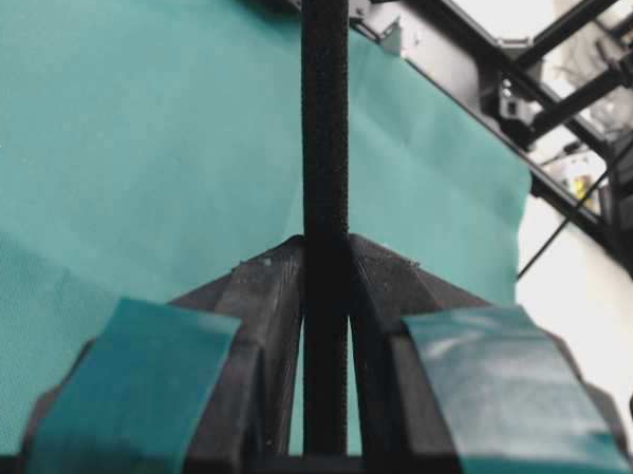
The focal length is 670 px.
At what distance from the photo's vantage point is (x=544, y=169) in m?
0.744

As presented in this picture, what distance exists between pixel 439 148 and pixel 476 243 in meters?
0.096

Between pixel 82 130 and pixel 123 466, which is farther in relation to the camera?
pixel 82 130

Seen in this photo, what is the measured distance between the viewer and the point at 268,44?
52.4cm

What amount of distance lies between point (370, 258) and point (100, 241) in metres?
0.253

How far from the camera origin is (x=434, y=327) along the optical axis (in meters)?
0.085

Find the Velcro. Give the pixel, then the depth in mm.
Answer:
(326,115), 142 mm

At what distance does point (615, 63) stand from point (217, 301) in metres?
0.722

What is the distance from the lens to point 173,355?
3.10 inches

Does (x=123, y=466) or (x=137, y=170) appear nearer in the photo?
(x=123, y=466)

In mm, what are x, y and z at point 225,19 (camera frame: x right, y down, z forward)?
(-69, -164, 505)

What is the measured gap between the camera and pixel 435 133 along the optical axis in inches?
24.37

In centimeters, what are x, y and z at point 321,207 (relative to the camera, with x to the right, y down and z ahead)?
(0.1, -0.6, 14.7)

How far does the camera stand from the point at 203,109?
1.455 ft

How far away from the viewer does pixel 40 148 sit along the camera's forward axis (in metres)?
0.351

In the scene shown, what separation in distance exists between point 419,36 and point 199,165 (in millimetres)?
397

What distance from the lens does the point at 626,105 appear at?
12.810 feet
